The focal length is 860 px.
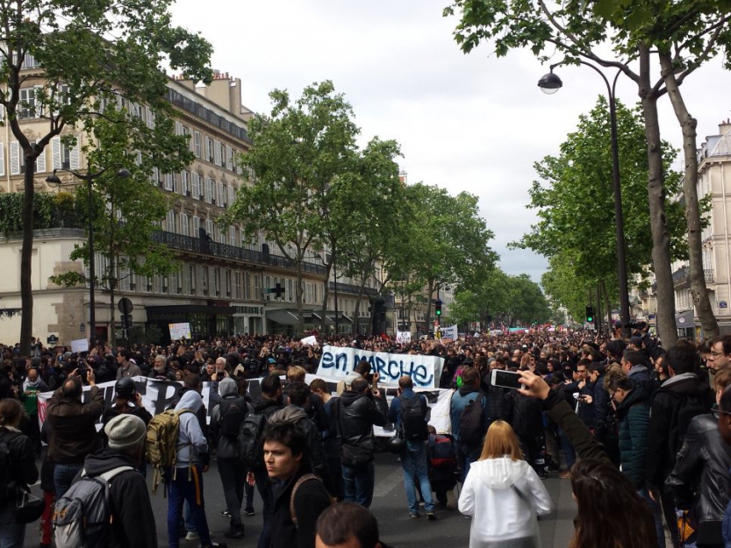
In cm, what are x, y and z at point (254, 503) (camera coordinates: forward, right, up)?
(1060, -136, -283)

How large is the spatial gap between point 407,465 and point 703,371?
347 centimetres

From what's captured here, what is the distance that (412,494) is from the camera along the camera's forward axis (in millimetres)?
9513

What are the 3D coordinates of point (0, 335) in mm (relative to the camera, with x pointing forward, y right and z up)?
(43351, -18548, -3122)

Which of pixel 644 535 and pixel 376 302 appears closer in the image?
pixel 644 535

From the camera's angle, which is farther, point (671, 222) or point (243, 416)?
point (671, 222)

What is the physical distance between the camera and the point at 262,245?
6436 cm

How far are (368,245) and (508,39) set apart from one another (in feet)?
158

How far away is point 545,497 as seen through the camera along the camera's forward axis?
18.2 ft

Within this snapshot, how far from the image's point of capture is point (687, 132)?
1528 cm

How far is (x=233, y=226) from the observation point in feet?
202

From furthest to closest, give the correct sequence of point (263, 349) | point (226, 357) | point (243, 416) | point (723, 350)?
point (263, 349)
point (226, 357)
point (243, 416)
point (723, 350)

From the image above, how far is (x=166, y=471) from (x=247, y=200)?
4146cm

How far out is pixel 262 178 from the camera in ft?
160

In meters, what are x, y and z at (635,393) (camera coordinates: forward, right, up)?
(6.82, 2.11, -0.93)

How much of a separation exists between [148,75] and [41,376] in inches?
311

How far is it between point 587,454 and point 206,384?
9223 millimetres

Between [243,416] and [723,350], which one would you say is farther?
[243,416]

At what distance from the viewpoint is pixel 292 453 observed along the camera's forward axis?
457 centimetres

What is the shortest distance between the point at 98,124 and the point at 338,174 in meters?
19.1

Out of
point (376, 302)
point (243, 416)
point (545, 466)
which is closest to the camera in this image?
point (243, 416)

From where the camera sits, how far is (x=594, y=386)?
1041 centimetres

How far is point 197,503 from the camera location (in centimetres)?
814
